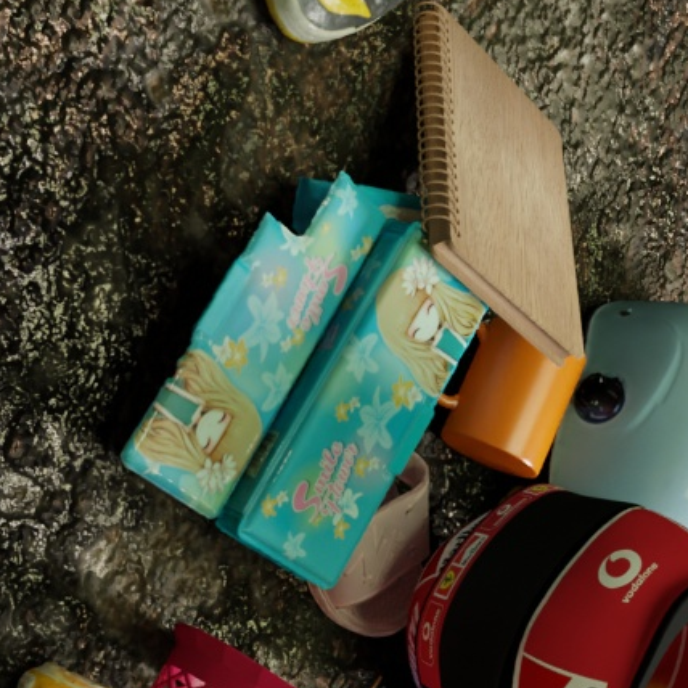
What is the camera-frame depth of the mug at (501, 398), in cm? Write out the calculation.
Opposite edges: (529, 342), (477, 462)
Actual size parallel to the image plane ~ 9.7 cm
Size in the image = sqrt((529 - 477)**2 + (462 - 342)**2) = 131 px
Focal length ~ 1480 px
Distance from the camera = focal length * actual size / size in the image = 1480 * 9.7 / 131 = 109.6 cm
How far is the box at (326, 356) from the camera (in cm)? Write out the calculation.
Opposite edges: (418, 198), (220, 530)
Actual size parallel to the image plane ~ 23.8 cm
Size in the image = sqrt((418 - 220)**2 + (530 - 198)**2) = 387 px
Distance from the camera = focal length * actual size / size in the image = 1480 * 23.8 / 387 = 91.0 cm
